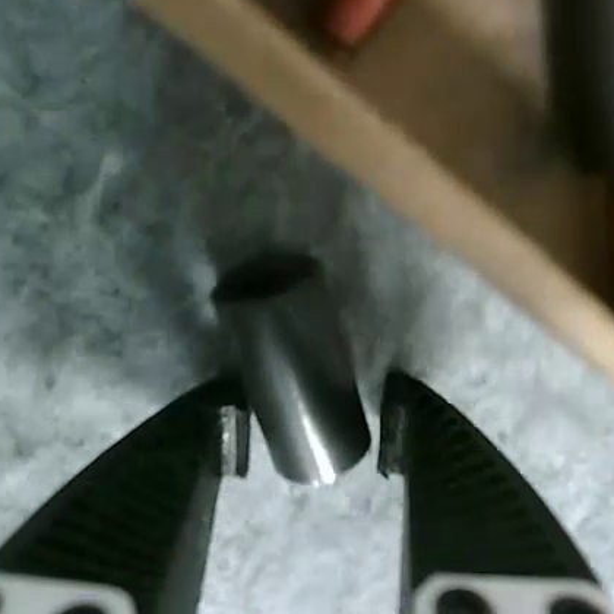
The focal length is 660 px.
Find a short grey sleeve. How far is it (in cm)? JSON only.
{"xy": [293, 380], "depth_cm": 11.1}
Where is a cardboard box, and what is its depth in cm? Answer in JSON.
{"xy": [404, 183], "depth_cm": 6.9}
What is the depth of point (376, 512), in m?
0.14
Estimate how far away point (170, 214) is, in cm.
11.6
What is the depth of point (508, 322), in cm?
13.0
